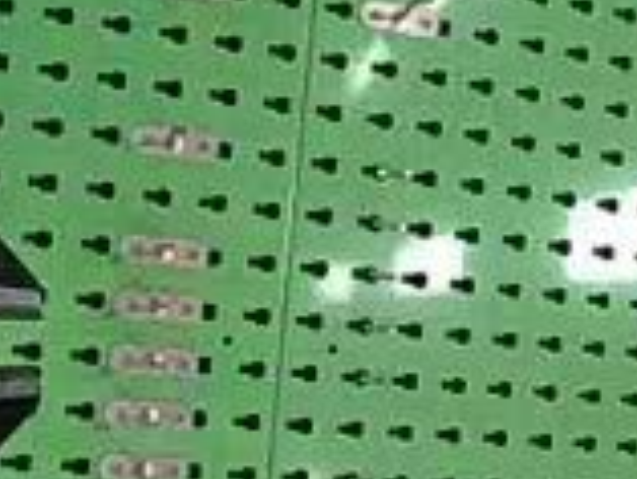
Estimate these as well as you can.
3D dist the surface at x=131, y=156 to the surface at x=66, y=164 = 5.7 cm
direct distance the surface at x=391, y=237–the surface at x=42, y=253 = 32.0 cm
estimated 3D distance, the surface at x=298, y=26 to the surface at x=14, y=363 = 40.3 cm
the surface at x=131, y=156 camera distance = 82.0 cm
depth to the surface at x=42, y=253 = 80.0 cm
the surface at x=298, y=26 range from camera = 85.5 cm
